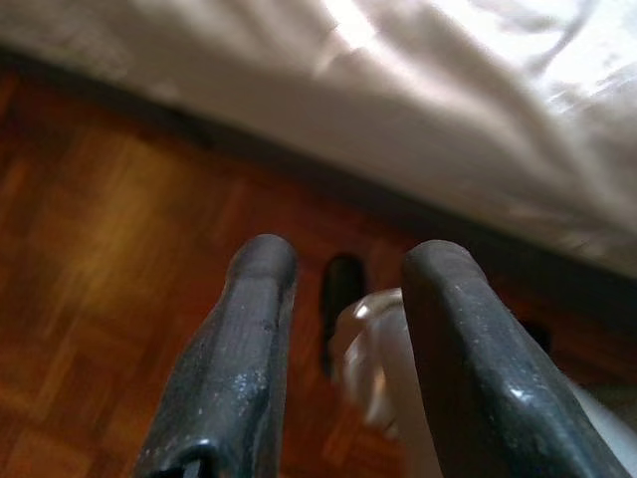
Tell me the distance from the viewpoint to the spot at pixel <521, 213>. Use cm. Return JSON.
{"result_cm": 29.3}
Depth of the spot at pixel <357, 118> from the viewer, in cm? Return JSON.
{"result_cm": 27.0}
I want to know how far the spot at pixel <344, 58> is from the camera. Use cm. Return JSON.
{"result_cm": 25.6}
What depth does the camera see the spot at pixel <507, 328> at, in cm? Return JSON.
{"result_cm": 6.4}
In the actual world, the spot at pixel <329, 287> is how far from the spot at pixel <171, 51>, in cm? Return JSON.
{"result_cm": 43.3}
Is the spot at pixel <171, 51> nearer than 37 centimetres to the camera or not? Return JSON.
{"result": true}
